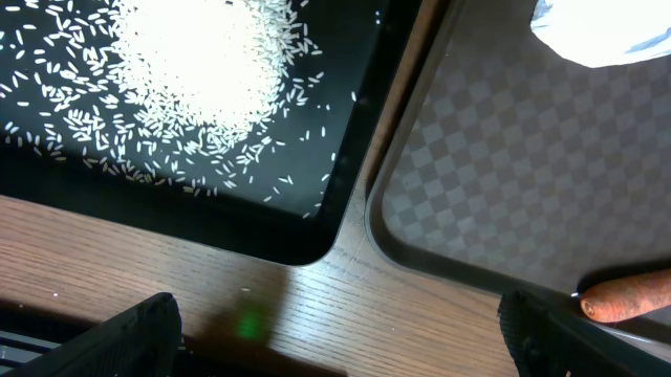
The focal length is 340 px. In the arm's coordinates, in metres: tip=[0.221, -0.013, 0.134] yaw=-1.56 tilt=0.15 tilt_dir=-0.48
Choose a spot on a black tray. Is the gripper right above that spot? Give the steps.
Black tray: at (360, 29)
Where the gripper would land: (321, 172)
Gap right in the image ≈ 0.024 m
Gap up in the image ≈ 0.089 m
Image right, in the arm's axes = (cos(yaw), sin(yaw)) = (cos(-1.56), sin(-1.56)) = (0.011, -1.000)
Image up, in the arm's axes = (-sin(yaw), cos(yaw)) = (1.000, 0.011)
Move = gap right * image right + gap up * image up = 0.024 * (0.011, -1.000) + 0.089 * (1.000, 0.011) = (0.089, -0.023) m
Target = tip + move = (0.221, -0.013) + (0.089, -0.023) = (0.310, -0.036) m
Length of the move = sqrt(0.089^2 + (-0.023)^2) = 0.092 m
Lined up (within 0.02 m)? 0.092 >= 0.02, so no
